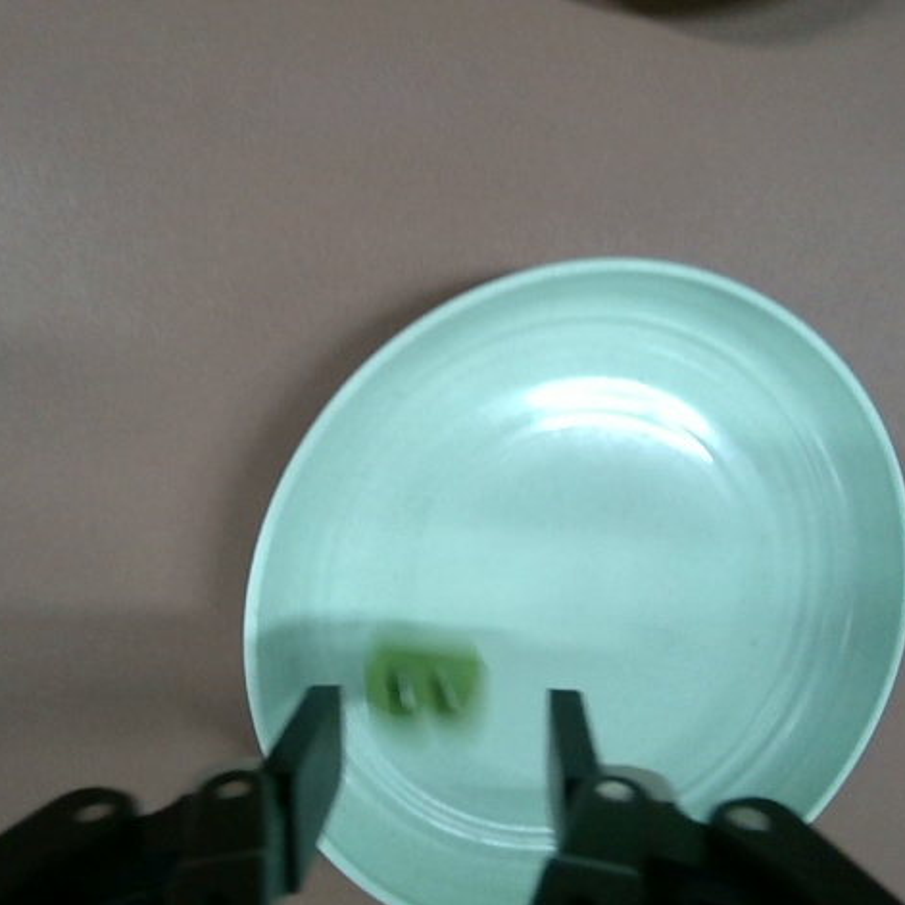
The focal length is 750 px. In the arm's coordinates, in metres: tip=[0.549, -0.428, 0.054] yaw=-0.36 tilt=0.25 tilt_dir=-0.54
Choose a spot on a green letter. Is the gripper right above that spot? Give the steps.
Green letter: at (427, 683)
Going straight down, the gripper lands at: (411, 668)
Offset right in the image ≈ 0.005 m
Offset up in the image ≈ -0.005 m
Image right, in the arm's axes = (cos(yaw), sin(yaw)) = (cos(-0.36), sin(-0.36)) = (0.936, -0.352)
Image up, in the arm's axes = (-sin(yaw), cos(yaw)) = (0.352, 0.936)
Move = offset right × image right + offset up × image up = 0.005 × (0.936, -0.352) + (-0.005) × (0.352, 0.936) = (0.003, -0.006) m
Goal = tip + move = (0.549, -0.428) + (0.003, -0.006) = (0.552, -0.434) m
Distance to move = √(0.003² + (-0.006)²) = 0.007 m
Lined up (within 0.02 m)? 0.007 < 0.02, so yes
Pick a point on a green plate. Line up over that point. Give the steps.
Green plate: at (771, 575)
Going straight down, the gripper lands at: (411, 668)
Offset right in the image ≈ 0.117 m
Offset up in the image ≈ 0.016 m
Image right, in the arm's axes = (cos(yaw), sin(yaw)) = (cos(-0.36), sin(-0.36)) = (0.936, -0.352)
Image up, in the arm's axes = (-sin(yaw), cos(yaw)) = (0.352, 0.936)
Move = offset right × image right + offset up × image up = 0.117 × (0.936, -0.352) + 0.016 × (0.352, 0.936) = (0.115, -0.026) m
Goal = tip + move = (0.549, -0.428) + (0.115, -0.026) = (0.664, -0.454) m
Distance to move = √(0.115² + (-0.026)²) = 0.118 m
Lined up before moving (within 0.02 m)? 0.118 ≥ 0.02, so no
